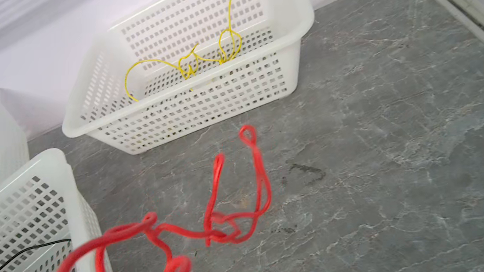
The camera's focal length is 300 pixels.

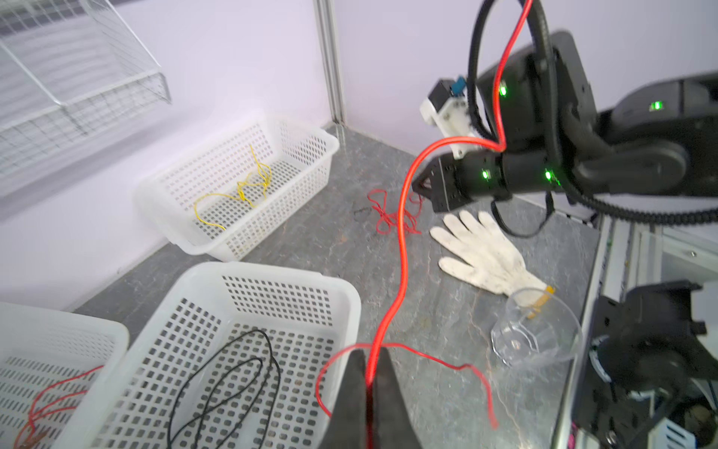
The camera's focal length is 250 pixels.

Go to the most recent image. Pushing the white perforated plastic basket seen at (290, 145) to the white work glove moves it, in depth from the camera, closer
